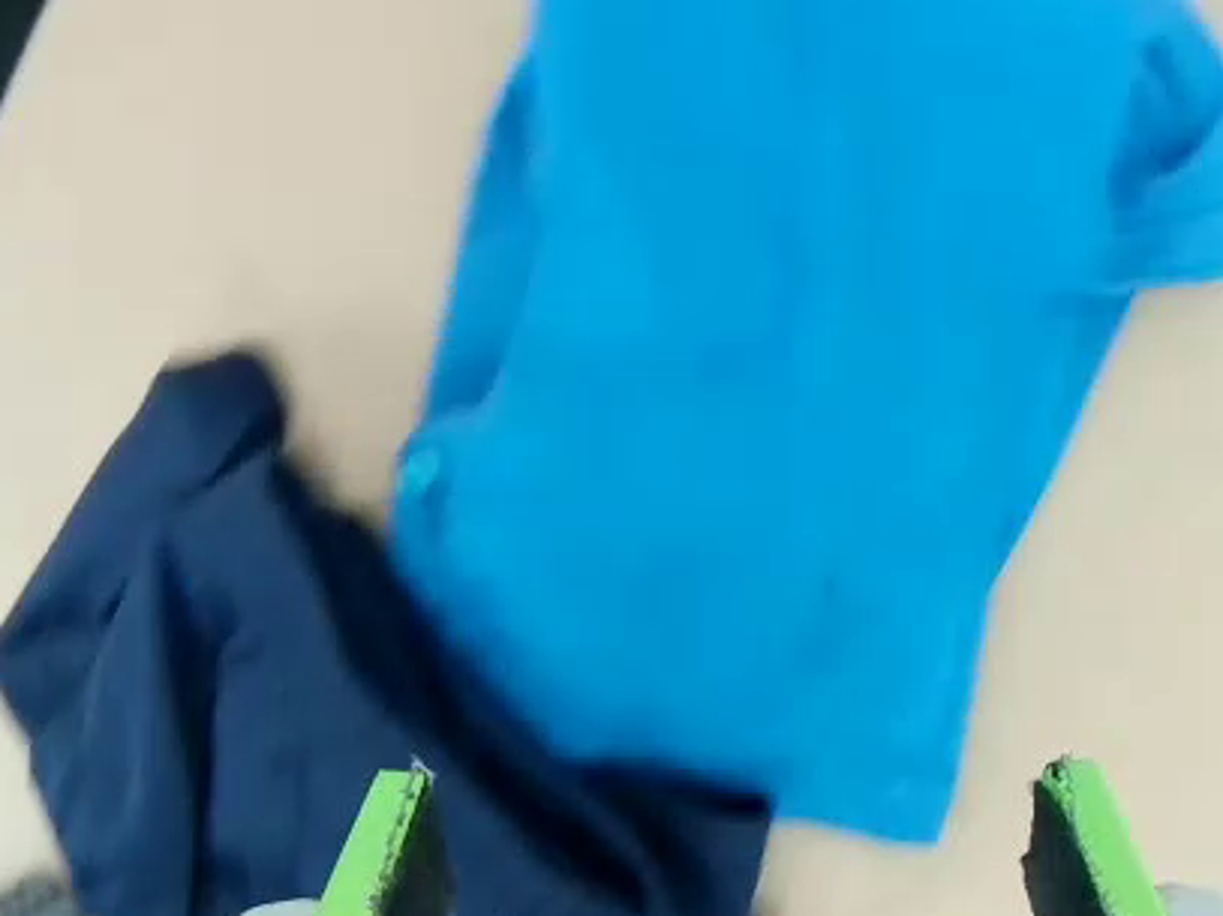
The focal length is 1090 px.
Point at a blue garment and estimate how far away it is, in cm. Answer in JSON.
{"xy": [848, 154], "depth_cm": 27.3}
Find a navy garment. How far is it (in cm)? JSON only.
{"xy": [211, 659], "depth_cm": 31.2}
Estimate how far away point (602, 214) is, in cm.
27.7
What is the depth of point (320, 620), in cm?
29.1
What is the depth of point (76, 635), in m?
0.329
